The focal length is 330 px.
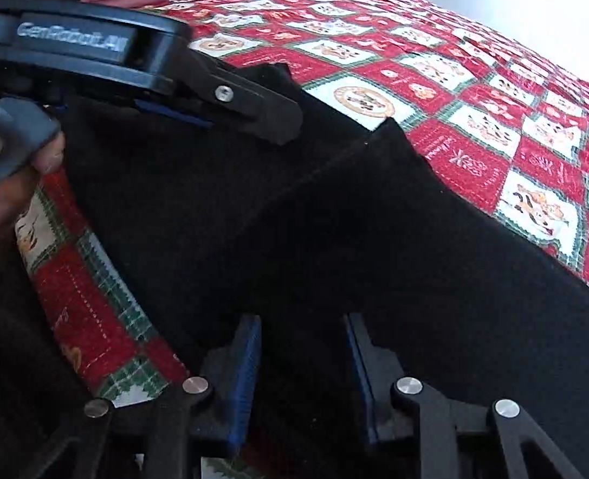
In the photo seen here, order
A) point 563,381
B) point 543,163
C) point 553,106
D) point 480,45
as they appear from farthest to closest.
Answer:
point 480,45 → point 553,106 → point 543,163 → point 563,381

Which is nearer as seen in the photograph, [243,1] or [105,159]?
[105,159]

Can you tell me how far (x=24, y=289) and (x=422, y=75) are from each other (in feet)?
1.445

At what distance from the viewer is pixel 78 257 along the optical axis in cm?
17.1

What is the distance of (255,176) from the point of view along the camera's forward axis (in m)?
0.174

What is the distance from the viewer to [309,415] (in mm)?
108

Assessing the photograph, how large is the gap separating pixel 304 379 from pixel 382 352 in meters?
0.036

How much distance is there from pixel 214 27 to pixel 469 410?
484 mm

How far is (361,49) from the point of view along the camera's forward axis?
374 mm

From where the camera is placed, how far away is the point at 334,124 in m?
0.182

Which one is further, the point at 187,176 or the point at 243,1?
the point at 243,1

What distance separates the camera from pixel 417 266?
130 millimetres

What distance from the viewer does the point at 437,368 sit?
4.29 inches

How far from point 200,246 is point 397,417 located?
0.112 m

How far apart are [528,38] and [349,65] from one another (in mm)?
2179

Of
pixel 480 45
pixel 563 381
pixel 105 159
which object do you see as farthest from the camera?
pixel 480 45

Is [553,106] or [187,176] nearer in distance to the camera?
[187,176]

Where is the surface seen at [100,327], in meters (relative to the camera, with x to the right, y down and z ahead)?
(-0.100, 0.045, 0.146)

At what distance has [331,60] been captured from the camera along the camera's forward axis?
32.1 cm

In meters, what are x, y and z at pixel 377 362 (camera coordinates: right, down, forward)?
(0.023, 0.035, 0.087)

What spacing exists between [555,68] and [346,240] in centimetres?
119.7

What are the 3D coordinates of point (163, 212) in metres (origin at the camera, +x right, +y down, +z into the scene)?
(-0.068, -0.014, 0.163)

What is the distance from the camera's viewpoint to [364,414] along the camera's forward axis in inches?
2.82
